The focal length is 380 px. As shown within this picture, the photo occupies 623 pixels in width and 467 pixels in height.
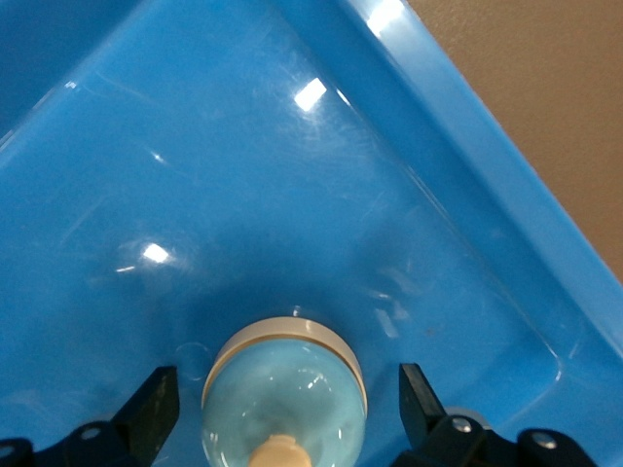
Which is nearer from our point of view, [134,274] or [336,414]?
[336,414]

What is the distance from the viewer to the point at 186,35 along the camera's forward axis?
13.4 cm

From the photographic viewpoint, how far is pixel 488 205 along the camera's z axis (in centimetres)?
12.0

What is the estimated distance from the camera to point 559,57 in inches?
5.48

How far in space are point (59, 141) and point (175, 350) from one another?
3.61 inches

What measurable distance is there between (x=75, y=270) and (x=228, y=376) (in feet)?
0.249

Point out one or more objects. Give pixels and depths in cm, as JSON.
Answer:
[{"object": "blue bell", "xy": [284, 394], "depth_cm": 12.1}]

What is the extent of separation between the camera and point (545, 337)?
15.1cm

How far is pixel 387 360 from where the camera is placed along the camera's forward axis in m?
0.155

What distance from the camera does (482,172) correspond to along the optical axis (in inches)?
4.47

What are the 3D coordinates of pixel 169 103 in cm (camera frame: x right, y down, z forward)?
(-5.3, -4.8, 13.8)

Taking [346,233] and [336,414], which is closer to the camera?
[336,414]

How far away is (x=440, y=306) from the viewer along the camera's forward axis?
151 millimetres

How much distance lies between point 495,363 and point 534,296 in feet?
0.121

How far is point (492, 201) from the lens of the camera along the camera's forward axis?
11.8 cm

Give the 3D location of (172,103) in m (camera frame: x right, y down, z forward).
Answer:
(-0.052, -0.048, 0.138)

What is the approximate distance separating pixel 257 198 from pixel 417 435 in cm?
9.9

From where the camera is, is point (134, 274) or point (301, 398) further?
point (134, 274)
